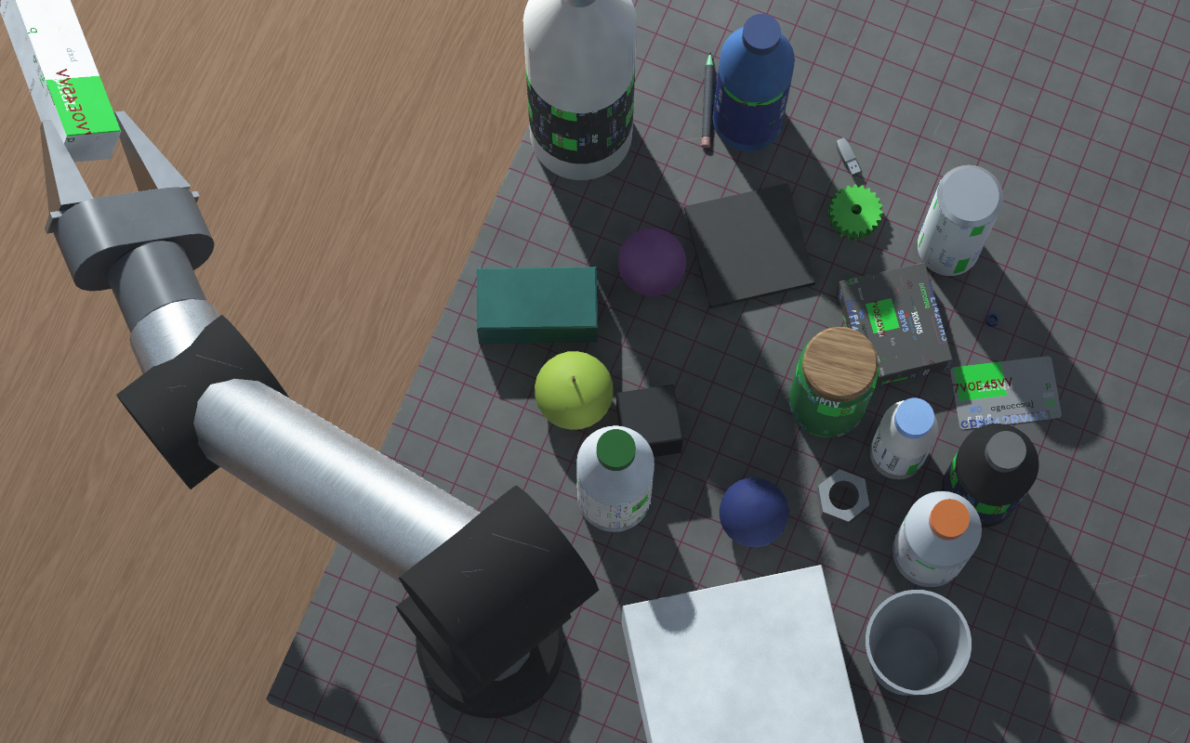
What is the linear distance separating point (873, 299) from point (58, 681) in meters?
1.278

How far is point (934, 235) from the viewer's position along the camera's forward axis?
2.072m

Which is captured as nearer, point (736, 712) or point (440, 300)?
point (736, 712)

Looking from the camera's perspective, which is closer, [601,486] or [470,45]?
[601,486]

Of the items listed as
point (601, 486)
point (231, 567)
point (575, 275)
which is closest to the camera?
point (601, 486)

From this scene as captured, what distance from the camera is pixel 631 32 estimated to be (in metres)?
1.946

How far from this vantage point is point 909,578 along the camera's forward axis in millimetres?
2064

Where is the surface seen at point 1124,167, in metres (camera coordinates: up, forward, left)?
(0.175, 2.170, -0.453)

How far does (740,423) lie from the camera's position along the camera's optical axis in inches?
82.99

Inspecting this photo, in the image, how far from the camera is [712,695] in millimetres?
1968

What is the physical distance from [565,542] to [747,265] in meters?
0.555

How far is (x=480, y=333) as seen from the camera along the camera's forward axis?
2.097m

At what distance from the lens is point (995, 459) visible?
195.9 centimetres

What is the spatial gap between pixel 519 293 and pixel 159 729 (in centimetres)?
107.1

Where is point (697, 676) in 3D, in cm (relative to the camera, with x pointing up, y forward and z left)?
(-23.8, 197.2, -8.0)

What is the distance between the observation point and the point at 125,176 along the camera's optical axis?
312.6 centimetres

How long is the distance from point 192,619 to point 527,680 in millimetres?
1050

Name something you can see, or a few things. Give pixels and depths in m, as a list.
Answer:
- jar [834,382]: 1.991 m
- bottle [753,84]: 2.041 m
